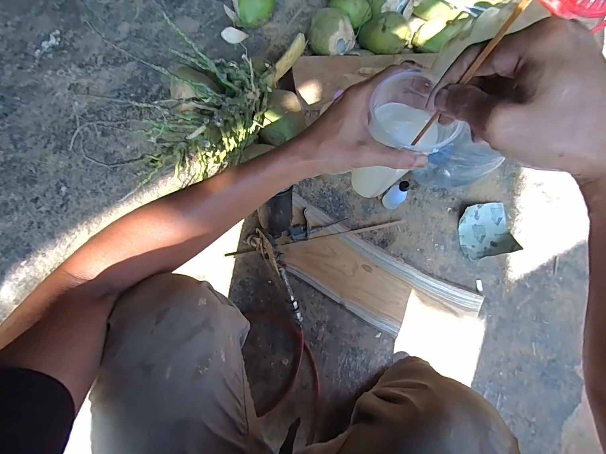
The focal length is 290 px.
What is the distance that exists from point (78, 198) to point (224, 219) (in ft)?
2.02

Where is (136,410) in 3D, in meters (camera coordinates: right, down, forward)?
(-0.143, 0.158, 0.252)

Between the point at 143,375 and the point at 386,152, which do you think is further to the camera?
the point at 386,152

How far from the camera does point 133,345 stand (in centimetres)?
24.3

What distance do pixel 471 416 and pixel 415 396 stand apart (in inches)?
1.68

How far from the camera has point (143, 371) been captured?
244 millimetres

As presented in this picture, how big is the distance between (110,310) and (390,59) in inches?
31.80

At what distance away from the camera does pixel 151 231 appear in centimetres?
28.8

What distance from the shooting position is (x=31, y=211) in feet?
2.32

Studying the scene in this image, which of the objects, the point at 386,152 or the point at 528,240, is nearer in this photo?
the point at 386,152

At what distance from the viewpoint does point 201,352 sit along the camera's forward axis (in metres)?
0.27

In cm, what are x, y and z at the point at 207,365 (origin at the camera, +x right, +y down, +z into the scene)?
(-8.8, 12.8, 27.2)

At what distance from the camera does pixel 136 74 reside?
0.79 meters

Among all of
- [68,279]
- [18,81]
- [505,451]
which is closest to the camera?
[505,451]

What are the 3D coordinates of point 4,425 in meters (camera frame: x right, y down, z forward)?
(-0.188, 0.125, 0.185)

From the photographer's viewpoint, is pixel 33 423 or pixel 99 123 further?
pixel 99 123

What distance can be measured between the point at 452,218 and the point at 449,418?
584 mm

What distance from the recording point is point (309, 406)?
624mm

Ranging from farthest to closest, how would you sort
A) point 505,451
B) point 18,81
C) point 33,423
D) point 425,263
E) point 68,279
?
1. point 18,81
2. point 425,263
3. point 68,279
4. point 505,451
5. point 33,423

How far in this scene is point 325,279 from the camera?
685 millimetres

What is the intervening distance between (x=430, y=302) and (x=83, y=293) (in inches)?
24.88

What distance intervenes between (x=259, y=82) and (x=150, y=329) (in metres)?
0.56

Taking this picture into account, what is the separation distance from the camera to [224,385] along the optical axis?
0.29 metres
